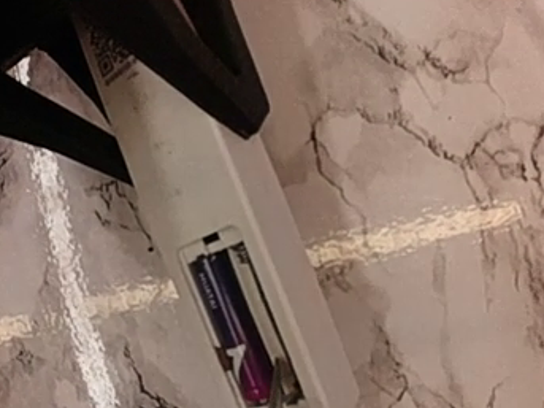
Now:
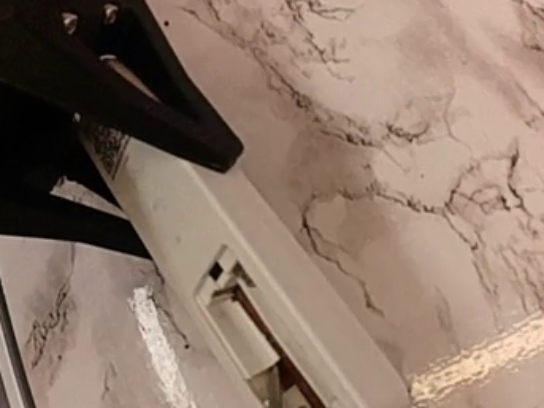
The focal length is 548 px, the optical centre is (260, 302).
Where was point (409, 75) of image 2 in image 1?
[460, 3]
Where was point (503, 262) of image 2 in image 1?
[507, 232]
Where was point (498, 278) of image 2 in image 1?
[499, 248]
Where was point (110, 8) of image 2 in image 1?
moved
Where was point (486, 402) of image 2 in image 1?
[458, 368]
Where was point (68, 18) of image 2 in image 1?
out of view
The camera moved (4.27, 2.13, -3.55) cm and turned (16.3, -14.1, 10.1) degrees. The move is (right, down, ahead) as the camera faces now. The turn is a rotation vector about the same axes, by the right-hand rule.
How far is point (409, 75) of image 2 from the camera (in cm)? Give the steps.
Match in image 1: (460, 3)
Lens distortion: too large to triangulate
Depth by eye ≈ 23.2 cm
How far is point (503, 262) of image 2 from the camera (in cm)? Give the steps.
Match in image 1: (507, 232)
Lens distortion: too large to triangulate
Depth by eye ≈ 20.9 cm
